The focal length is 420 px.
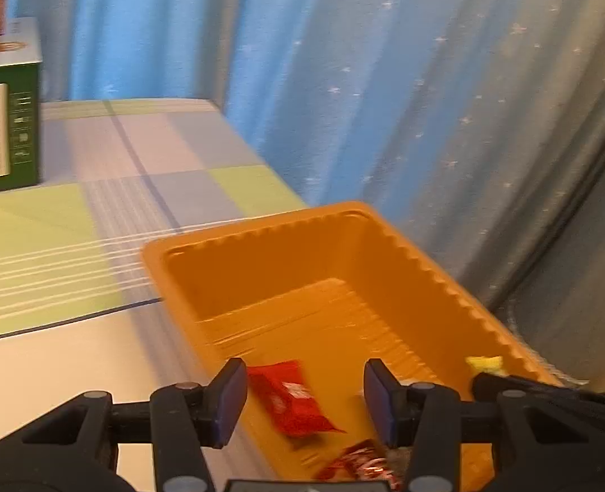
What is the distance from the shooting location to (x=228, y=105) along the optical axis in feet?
2.39

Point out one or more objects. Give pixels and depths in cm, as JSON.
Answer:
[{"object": "darker red foil candy", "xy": [365, 467], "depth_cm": 23.4}, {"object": "orange tray", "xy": [264, 242], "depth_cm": 31.7}, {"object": "checked table", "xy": [39, 259], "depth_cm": 29.5}]

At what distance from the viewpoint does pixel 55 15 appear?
0.46 meters

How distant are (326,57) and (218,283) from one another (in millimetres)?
557

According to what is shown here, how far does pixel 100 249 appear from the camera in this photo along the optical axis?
32.6 cm

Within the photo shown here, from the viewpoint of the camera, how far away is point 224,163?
1.634 ft

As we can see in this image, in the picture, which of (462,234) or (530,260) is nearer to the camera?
(462,234)

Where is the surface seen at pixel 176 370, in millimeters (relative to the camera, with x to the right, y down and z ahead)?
(-85, 83, 267)

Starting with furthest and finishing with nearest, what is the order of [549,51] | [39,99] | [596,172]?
[596,172] > [549,51] > [39,99]

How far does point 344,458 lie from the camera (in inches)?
9.54

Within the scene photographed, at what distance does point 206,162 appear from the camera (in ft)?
1.60

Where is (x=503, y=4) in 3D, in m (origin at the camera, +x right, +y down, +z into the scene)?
(0.414, -0.509, 0.702)

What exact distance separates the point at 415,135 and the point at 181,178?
2.045 feet

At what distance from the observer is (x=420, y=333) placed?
1.115 feet

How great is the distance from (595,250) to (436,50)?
0.63m

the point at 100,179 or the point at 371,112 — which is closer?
the point at 100,179

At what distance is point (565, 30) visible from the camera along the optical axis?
28.44 inches

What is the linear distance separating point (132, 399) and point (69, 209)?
20.5 cm
